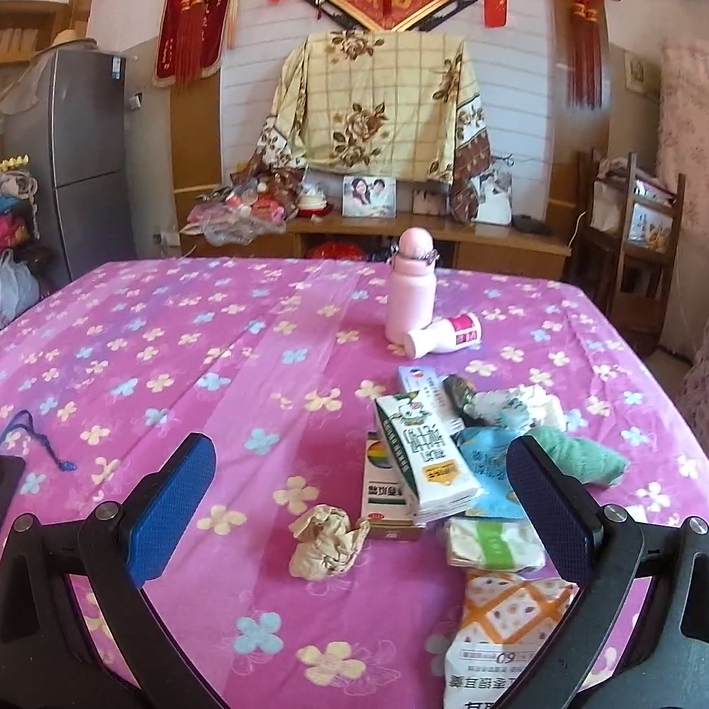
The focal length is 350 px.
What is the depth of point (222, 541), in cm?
24.0
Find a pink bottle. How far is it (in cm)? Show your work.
Position in the image: (411, 284)
Endpoints: (409, 331), (415, 227)
Size in pixels = sqrt((415 - 409)^2 + (331 - 227)^2) = 104 px
Actual size: about 14.5 cm
Depth = focal length * actual size / size in pixels = 350 * 14.5 / 104 = 48.8 cm
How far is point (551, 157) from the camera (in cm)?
141.3
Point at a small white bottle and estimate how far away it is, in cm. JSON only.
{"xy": [445, 335], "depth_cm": 47.2}
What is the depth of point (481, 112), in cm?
126.1
